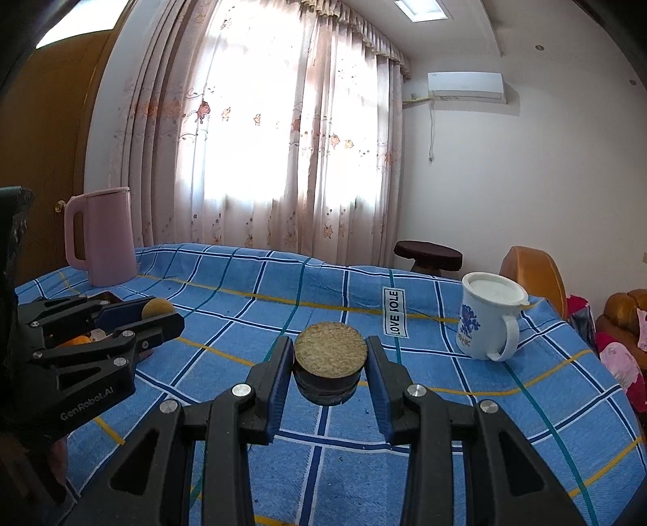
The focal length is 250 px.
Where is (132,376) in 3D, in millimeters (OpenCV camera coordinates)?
(-92, 46, 84)

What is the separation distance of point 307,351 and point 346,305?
0.283 meters

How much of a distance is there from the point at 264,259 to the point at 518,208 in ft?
7.532

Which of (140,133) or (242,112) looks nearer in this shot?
(140,133)

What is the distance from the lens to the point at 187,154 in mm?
951

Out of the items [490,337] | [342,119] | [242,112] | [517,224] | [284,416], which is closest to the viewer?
[284,416]

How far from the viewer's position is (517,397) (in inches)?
7.58

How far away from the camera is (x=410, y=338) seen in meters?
0.331

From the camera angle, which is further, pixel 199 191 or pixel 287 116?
pixel 287 116

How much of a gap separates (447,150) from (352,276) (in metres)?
2.333

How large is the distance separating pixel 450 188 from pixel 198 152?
2153mm

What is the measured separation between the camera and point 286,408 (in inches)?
7.87

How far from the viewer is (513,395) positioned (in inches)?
7.84

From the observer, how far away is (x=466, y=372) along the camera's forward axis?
0.833ft

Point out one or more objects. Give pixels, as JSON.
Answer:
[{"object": "pink jug", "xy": [103, 237]}]

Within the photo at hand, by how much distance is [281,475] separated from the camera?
133 mm

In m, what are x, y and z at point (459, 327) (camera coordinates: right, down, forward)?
(0.185, 0.068, 0.305)

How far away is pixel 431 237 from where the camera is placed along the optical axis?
7.594 feet
